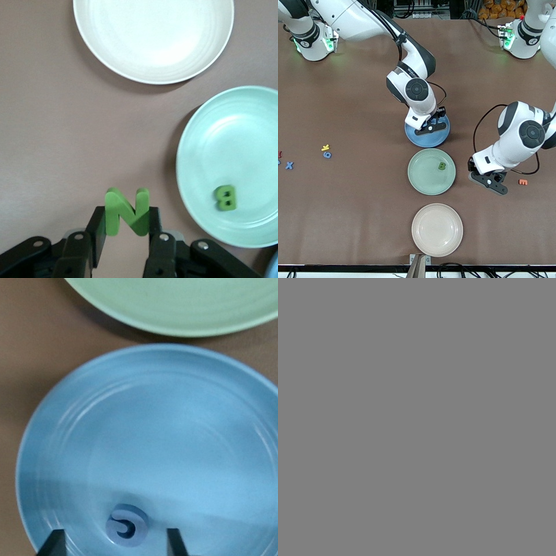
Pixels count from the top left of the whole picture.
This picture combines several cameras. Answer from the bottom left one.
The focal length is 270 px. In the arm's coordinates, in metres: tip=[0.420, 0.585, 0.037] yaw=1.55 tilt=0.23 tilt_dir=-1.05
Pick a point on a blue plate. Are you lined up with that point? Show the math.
Blue plate: pixel (241, 449)
Going straight down, the gripper lands at: (127, 513)
Error right in the image ≈ 0.078 m
Error up in the image ≈ 0.050 m
Image right, in the arm's axes = (cos(yaw), sin(yaw)) = (cos(1.55), sin(1.55)) = (0.021, 1.000)
Image up, in the arm's axes = (-sin(yaw), cos(yaw)) = (-1.000, 0.021)
Move = error right · image right + error up · image up = 0.078 · (0.021, 1.000) + 0.050 · (-1.000, 0.021) = (-0.048, 0.079) m
New position = tip + move = (0.420, 0.585) + (-0.048, 0.079) = (0.372, 0.664) m
Distance to move = √((-0.048)² + 0.079²) = 0.092 m
Lined up (within 0.02 m)? 0.092 ≥ 0.02, so no
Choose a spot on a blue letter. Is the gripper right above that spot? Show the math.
Blue letter: pixel (126, 524)
Going straight down, the gripper lands at: (127, 513)
Error right in the image ≈ -0.001 m
Error up in the image ≈ -0.010 m
Image right, in the arm's axes = (cos(yaw), sin(yaw)) = (cos(1.55), sin(1.55)) = (0.021, 1.000)
Image up, in the arm's axes = (-sin(yaw), cos(yaw)) = (-1.000, 0.021)
Move = error right · image right + error up · image up = -0.001 · (0.021, 1.000) + (-0.010) · (-1.000, 0.021) = (0.010, -0.001) m
New position = tip + move = (0.420, 0.585) + (0.010, -0.001) = (0.430, 0.584) m
Distance to move = √(0.010² + (-0.001)²) = 0.010 m
Lined up (within 0.02 m)? 0.010 < 0.02, so yes
